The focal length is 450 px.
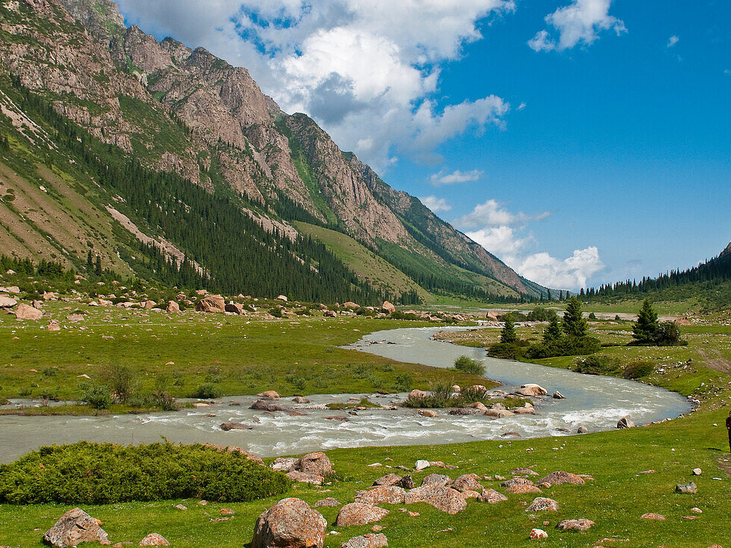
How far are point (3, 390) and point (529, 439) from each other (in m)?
48.6

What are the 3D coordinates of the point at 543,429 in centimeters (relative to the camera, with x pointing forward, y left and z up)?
(3753, -1520, -1336)

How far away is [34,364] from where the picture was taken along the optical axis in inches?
2125

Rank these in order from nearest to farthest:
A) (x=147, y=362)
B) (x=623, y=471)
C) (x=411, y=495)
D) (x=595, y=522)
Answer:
(x=595, y=522)
(x=411, y=495)
(x=623, y=471)
(x=147, y=362)

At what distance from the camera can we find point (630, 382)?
64.0 m

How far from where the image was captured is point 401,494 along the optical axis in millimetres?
17731

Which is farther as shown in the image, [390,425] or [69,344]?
[69,344]

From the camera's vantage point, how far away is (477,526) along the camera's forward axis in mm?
14440

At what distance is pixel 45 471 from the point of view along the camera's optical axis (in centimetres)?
1830

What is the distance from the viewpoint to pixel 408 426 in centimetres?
3859

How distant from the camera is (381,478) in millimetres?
20632

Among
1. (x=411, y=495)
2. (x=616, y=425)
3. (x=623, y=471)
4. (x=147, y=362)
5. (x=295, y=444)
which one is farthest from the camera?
(x=147, y=362)

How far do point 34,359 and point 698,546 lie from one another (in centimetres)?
6712

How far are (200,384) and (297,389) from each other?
1089 cm

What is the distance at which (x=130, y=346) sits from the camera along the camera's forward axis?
6987 centimetres

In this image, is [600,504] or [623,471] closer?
[600,504]

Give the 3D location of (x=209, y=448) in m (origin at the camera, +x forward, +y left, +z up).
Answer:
(21.79, 7.50, -8.46)

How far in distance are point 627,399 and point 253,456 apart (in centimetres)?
4608

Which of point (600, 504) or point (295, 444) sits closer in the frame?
point (600, 504)

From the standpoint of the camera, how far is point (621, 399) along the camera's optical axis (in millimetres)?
51935

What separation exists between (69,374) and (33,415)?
46.9 feet

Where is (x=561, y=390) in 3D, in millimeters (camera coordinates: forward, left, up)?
(58498, -26125, -15557)

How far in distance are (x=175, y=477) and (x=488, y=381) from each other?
50765mm
